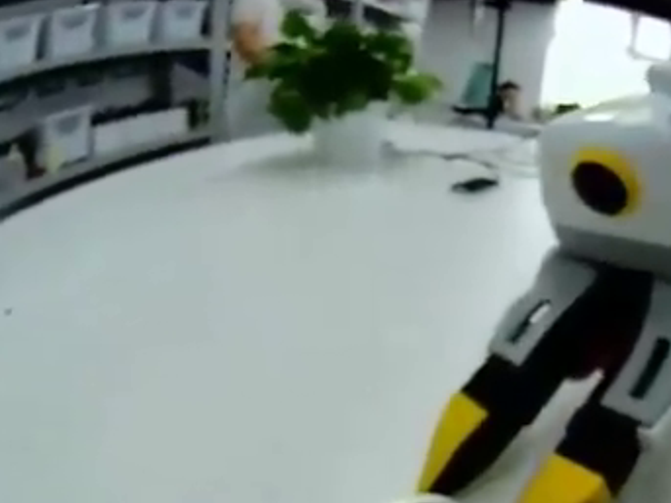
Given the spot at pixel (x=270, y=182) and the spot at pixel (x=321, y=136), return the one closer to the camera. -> Between the spot at pixel (x=270, y=182) and the spot at pixel (x=321, y=136), the one more in the foreground is the spot at pixel (x=270, y=182).
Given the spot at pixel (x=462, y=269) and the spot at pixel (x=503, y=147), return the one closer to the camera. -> Between the spot at pixel (x=462, y=269) and the spot at pixel (x=503, y=147), the one more in the foreground is the spot at pixel (x=462, y=269).
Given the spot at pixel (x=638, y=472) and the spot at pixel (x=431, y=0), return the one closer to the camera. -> Between the spot at pixel (x=638, y=472) and the spot at pixel (x=431, y=0), the one more in the foreground is the spot at pixel (x=638, y=472).
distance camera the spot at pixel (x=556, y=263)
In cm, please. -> From the viewpoint of this photo, the spot at pixel (x=556, y=263) is 17.3 centimetres away.
